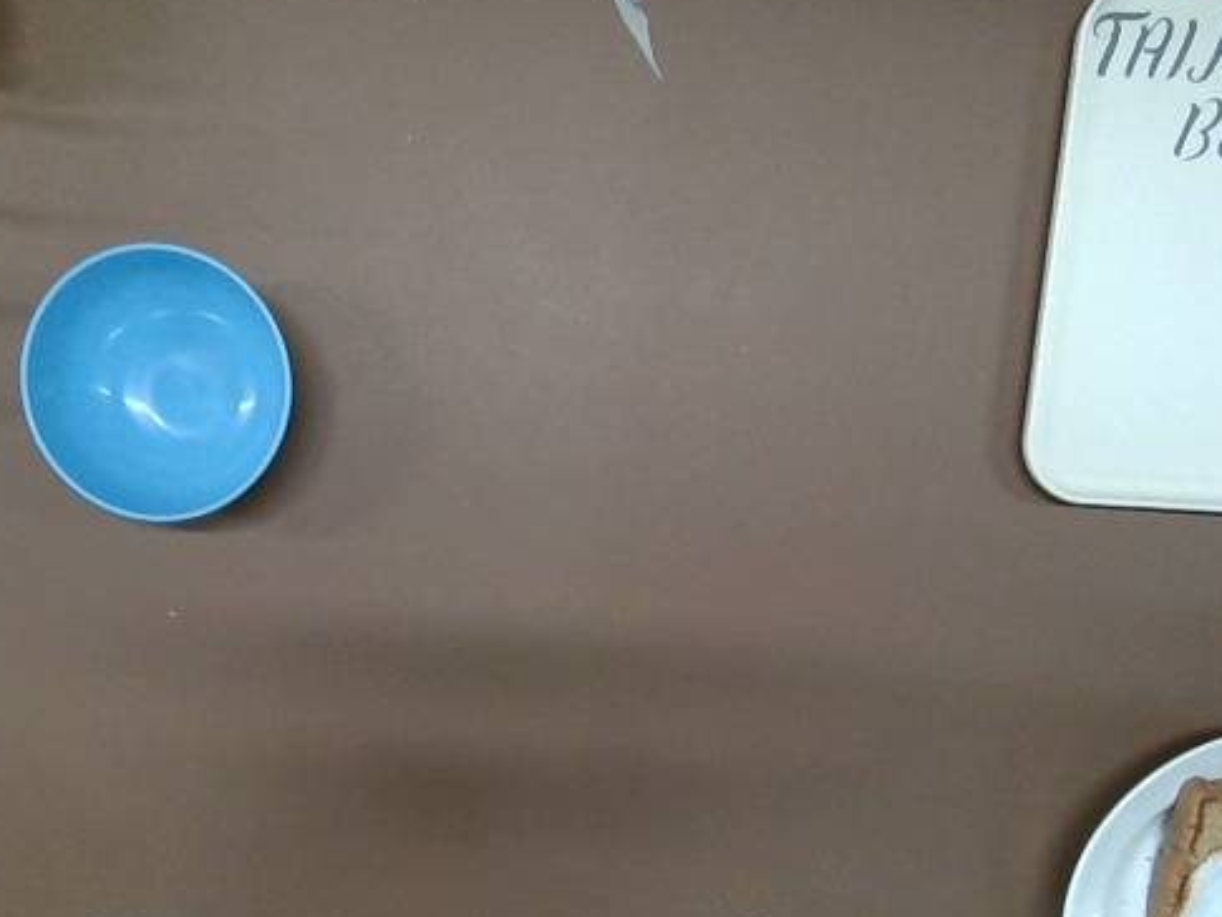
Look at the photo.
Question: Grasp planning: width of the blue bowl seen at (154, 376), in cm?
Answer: About 13.2 cm.

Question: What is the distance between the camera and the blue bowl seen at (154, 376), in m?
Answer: Roughly 0.513 m.

